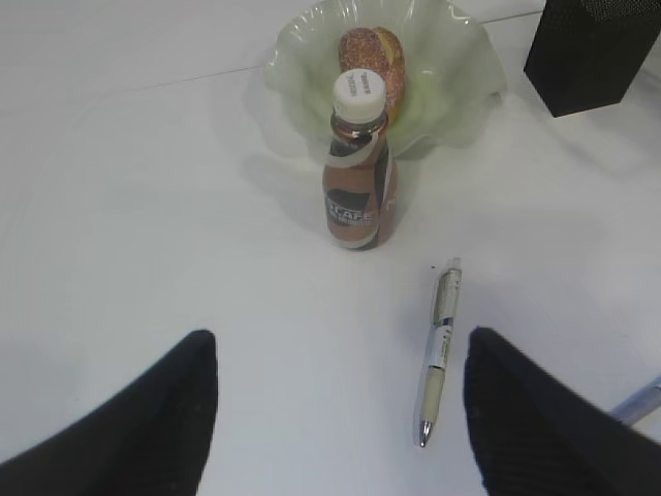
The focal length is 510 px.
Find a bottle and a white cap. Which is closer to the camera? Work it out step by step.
Bottle: pixel (362, 169), depth: about 34.4 cm
White cap: pixel (358, 90), depth: about 30.4 cm
Comparison: 30.4 < 34.4
Closer to the camera: white cap
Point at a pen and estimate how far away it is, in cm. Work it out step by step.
Pixel: (446, 295)
Opposite edges: (421, 445), (451, 261)
Span in pixels = sqrt((451 - 421)^2 + (445 - 261)^2) = 186 px
Real span: about 14.6 cm
Distance from the camera = focal length * real span / span in pixels = 510 * 14.6 / 186 = 40.0 cm
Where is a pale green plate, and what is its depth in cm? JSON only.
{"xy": [452, 64], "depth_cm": 50.9}
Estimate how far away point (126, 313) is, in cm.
41.3
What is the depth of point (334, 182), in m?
0.362
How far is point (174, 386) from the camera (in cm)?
9.2
